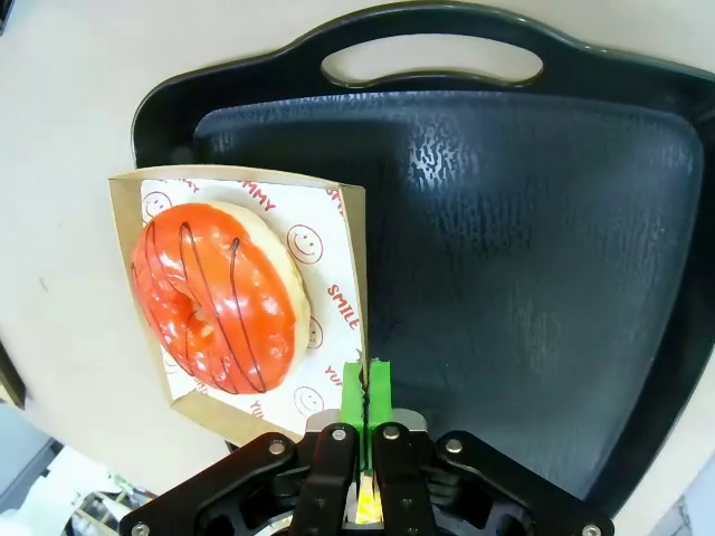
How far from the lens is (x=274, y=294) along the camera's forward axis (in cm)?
12.8

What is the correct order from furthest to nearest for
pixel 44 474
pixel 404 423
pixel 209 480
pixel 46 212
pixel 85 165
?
pixel 44 474 → pixel 46 212 → pixel 85 165 → pixel 404 423 → pixel 209 480

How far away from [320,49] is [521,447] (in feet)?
0.794

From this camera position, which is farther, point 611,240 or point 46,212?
point 46,212

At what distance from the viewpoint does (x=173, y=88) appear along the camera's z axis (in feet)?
0.509

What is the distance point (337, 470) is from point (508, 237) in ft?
0.415

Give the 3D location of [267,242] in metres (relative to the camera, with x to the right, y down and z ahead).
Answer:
(-0.032, -0.011, 0.132)

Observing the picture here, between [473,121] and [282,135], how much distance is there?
0.280 feet

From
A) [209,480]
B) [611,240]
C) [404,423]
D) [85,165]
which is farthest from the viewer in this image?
[85,165]

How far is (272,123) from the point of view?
0.174 meters

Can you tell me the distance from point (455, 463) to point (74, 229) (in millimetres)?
293

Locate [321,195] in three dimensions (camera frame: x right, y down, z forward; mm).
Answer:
(-14, -26, 129)

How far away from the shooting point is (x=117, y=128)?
0.641 feet

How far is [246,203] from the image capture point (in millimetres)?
140

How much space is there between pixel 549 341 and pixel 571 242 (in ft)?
0.176

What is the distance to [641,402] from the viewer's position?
0.614ft

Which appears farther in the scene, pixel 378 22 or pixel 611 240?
pixel 611 240

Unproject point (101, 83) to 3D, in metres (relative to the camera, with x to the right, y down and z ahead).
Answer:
(-0.153, -0.113, 0.182)

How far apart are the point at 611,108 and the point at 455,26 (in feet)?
0.241

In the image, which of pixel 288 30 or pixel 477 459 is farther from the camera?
pixel 288 30

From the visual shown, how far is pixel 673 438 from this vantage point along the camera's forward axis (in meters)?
0.201

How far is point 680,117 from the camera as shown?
12.2 cm

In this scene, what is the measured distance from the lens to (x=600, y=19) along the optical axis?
4.50 inches
